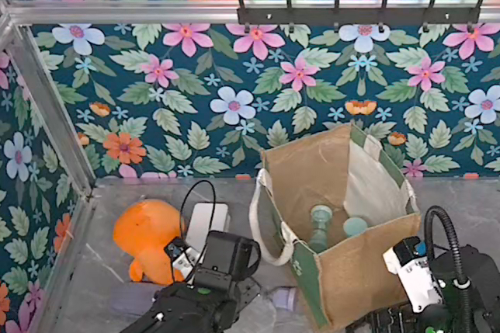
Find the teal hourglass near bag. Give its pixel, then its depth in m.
(321, 213), 1.123 m
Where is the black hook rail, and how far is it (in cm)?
(453, 15), 93.5 cm
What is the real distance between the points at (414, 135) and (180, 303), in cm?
69.4
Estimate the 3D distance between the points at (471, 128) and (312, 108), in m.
0.329
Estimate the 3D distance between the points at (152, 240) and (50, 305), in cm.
24.3
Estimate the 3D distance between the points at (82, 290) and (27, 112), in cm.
34.8
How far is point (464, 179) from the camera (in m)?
1.254
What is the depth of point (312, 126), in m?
1.159
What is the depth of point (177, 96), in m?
1.094
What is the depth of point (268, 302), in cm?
102.8
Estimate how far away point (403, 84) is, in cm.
108.7
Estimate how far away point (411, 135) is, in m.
1.179
